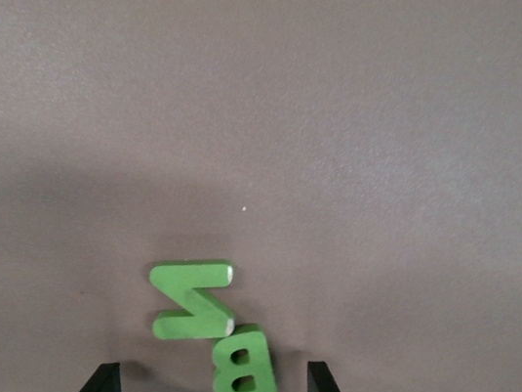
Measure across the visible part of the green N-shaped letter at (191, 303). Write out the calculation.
True size ≈ 3.1 cm
Endpoints: (190, 261), (193, 337)
Size in the image = √((193 - 190)² + (337 - 261)²) = 76 px
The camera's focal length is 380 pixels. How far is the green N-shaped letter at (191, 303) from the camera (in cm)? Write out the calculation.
Distance from the camera = focal length · true size / size in the image = 380 · 3.1 / 76 = 15.5 cm
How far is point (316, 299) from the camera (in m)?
0.158
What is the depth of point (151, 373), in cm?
15.9
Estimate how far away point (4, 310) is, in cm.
15.3
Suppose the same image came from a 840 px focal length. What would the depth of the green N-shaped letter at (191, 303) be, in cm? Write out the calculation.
Distance from the camera = focal length · true size / size in the image = 840 · 3.1 / 76 = 34.3 cm
